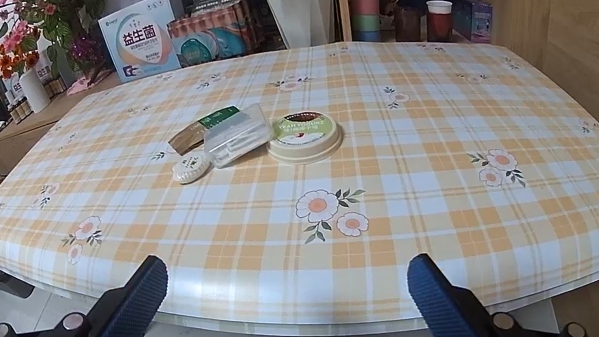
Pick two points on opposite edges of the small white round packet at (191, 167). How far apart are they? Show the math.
True size ≈ 4.5 cm
Endpoints: (173, 177), (208, 158)
Apparent size = √((208 - 173)² + (177 - 158)²) = 40 px
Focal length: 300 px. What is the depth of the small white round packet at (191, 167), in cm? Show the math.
Depth = focal length · true size / apparent size = 300 · 4.5 / 40 = 33.8 cm
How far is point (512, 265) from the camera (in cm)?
18.4
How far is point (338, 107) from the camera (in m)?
0.398
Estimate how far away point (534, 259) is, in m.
0.180
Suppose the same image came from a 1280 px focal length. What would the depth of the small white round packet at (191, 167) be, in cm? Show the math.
Depth = focal length · true size / apparent size = 1280 · 4.5 / 40 = 144.0 cm
